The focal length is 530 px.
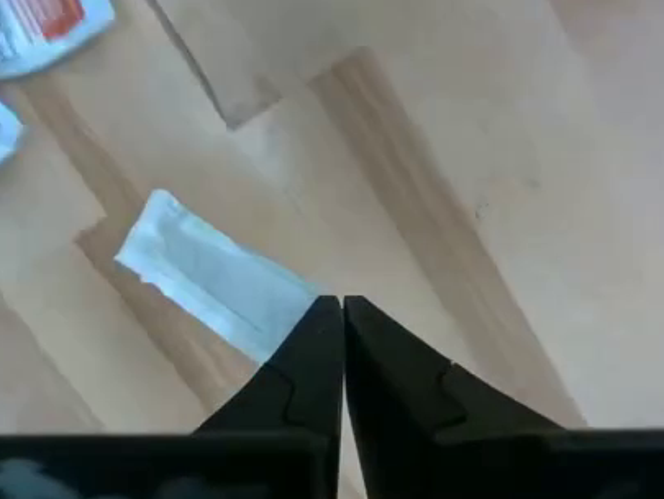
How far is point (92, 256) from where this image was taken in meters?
0.153

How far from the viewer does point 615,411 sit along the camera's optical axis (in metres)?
0.166

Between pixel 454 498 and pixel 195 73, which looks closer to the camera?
pixel 454 498

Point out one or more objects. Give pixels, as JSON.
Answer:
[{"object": "pale strip", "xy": [286, 319]}]

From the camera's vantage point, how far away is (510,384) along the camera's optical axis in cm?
16.4

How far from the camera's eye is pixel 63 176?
147mm

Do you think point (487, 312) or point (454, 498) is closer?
point (454, 498)

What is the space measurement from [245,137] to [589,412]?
0.431 ft

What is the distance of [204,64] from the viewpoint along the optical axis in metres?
0.140

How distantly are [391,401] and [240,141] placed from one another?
9.4cm

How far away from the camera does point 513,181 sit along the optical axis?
0.149m

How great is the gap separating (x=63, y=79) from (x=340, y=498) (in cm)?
15.1

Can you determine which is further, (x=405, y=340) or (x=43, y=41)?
(x=43, y=41)

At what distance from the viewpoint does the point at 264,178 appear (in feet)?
0.485

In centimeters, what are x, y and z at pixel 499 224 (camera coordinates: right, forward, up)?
(4.6, 15.2, 0.7)

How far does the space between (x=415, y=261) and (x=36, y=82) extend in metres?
0.116

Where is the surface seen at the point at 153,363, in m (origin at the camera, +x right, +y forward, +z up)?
(-0.055, 0.161, -0.035)

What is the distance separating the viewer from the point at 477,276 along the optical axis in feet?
0.511
